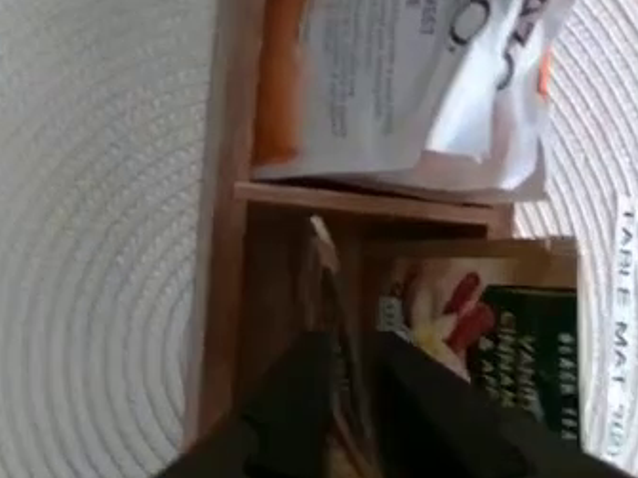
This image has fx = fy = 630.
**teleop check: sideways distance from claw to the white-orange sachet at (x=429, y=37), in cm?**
Probably 1.6 centimetres to the right.

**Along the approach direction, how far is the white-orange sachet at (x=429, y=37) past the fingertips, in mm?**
The white-orange sachet at (x=429, y=37) is 37 millimetres ahead.

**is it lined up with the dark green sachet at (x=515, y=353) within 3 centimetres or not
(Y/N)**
N

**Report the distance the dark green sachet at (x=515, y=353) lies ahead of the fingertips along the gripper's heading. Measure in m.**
I'd say 0.031 metres.

